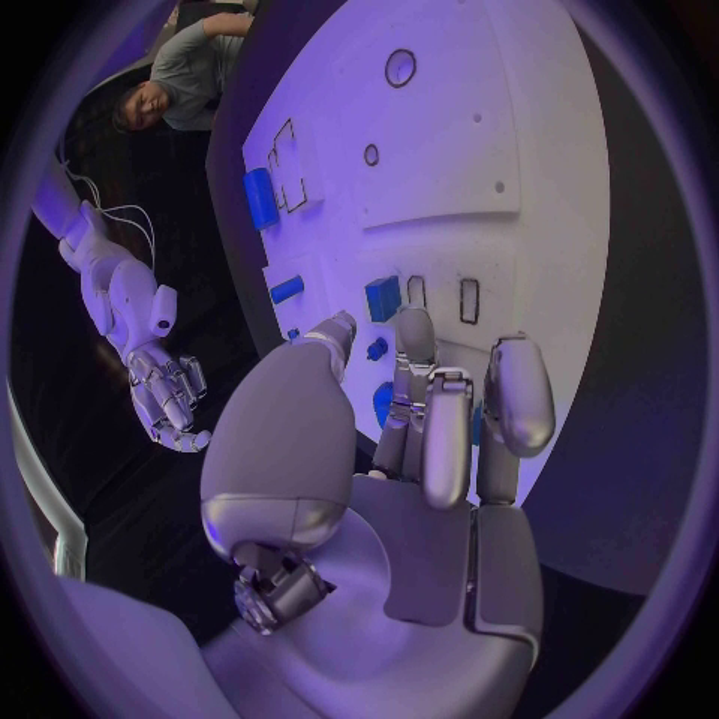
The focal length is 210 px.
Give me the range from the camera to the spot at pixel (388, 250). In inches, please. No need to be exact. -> 6
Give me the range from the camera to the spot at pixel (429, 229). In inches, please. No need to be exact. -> 5
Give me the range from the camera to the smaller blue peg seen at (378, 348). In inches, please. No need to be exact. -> 7
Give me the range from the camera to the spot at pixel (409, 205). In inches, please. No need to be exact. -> 5
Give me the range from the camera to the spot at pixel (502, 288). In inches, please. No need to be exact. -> 4
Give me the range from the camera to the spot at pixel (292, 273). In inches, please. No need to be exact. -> 9
